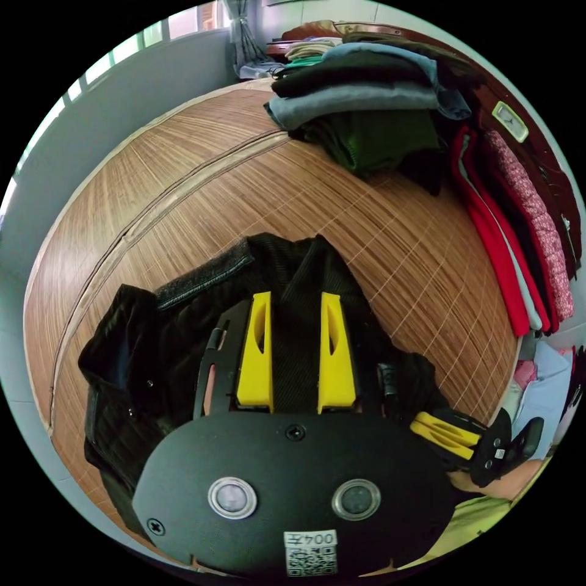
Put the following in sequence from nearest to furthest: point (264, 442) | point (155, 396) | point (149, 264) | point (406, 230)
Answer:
point (264, 442), point (155, 396), point (149, 264), point (406, 230)

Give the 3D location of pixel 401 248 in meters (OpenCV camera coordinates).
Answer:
(0.175, -0.080, 0.240)

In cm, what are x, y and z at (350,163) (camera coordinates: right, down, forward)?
(10.0, -23.6, 23.9)

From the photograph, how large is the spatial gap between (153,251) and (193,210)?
3.69 inches

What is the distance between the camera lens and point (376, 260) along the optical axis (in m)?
0.231

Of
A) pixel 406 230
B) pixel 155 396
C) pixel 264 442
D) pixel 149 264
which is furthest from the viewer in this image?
pixel 406 230

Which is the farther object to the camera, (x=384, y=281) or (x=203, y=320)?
(x=384, y=281)

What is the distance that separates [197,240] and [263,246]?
4.35 inches

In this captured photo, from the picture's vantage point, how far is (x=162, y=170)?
25.9 cm

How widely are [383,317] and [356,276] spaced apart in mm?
67

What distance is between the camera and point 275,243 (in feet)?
0.662

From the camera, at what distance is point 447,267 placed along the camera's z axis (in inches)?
9.41

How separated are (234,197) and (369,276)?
24.3 centimetres

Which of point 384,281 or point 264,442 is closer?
point 264,442

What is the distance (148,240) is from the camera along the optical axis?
217 mm

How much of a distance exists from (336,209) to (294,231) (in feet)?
0.273

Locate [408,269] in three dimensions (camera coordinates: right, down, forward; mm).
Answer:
(178, -44, 232)

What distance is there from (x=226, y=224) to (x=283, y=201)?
0.096 meters

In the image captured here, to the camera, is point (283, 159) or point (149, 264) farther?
point (283, 159)

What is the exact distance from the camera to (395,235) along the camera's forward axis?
24.5cm

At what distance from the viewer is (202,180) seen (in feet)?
0.819

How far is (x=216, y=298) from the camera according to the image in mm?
197

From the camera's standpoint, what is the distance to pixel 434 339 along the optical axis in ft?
0.684
